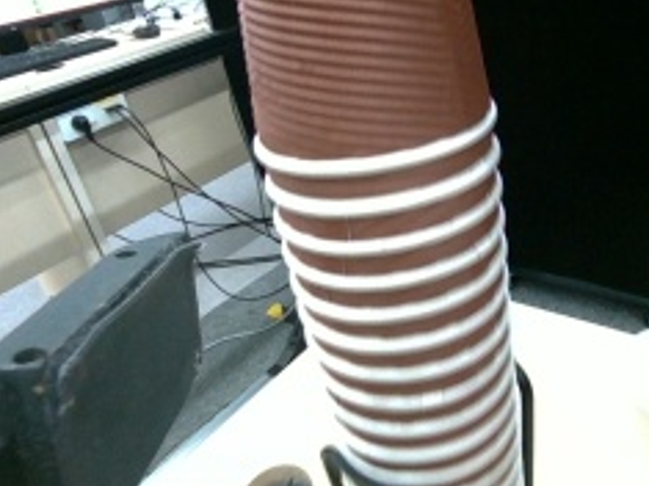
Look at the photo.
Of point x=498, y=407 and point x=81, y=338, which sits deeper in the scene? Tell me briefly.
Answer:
Point x=498, y=407 is further.
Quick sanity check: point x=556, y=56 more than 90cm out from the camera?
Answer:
no
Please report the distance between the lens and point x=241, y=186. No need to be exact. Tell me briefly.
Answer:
About 200cm from the camera.
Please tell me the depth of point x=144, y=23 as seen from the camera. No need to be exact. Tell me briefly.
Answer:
Point x=144, y=23 sits about 182cm away.
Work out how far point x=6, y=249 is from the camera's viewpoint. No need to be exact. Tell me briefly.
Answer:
Approximately 147cm.
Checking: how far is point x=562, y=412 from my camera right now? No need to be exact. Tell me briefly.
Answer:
About 41cm.
